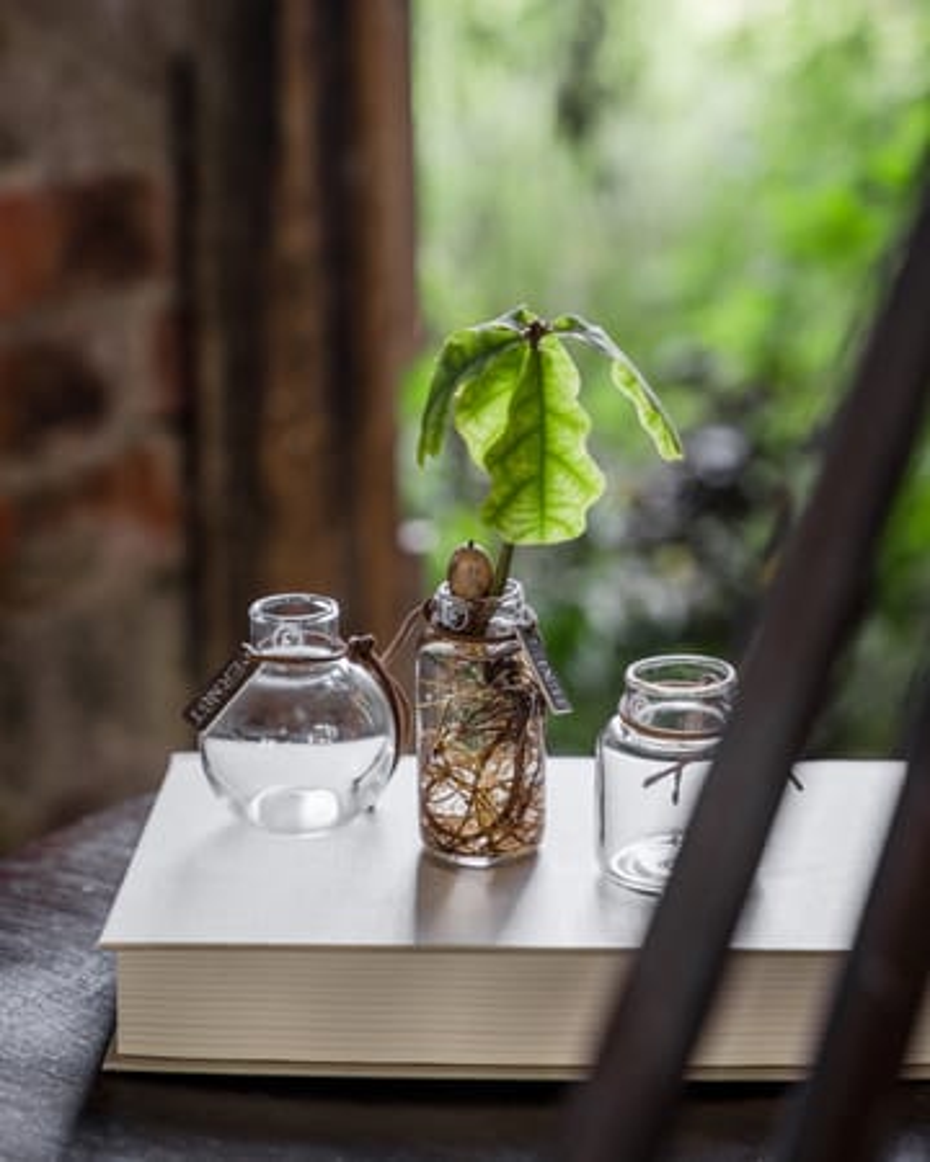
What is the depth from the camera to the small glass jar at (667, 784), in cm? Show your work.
Edges: (701, 654), (615, 883)
True span across the line of sight ~ 8.1 cm
Span in pixels = sqrt((701 - 615)**2 + (883 - 654)**2) = 245 px
Focal length ~ 2670 px
Depth = focal length * true span / span in pixels = 2670 * 8.1 / 245 = 88.3 cm
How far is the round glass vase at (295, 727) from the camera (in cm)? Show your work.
Edges: (293, 593), (293, 833)
True span across the line of sight ~ 8.2 cm
Span in pixels = 833 - 593 = 240 px
Depth = focal length * true span / span in pixels = 2670 * 8.2 / 240 = 91.2 cm
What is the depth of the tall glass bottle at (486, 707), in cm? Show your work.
Edges: (510, 581), (510, 861)
True span across the line of sight ~ 9.4 cm
Span in pixels = 861 - 581 = 280 px
Depth = focal length * true span / span in pixels = 2670 * 9.4 / 280 = 89.6 cm
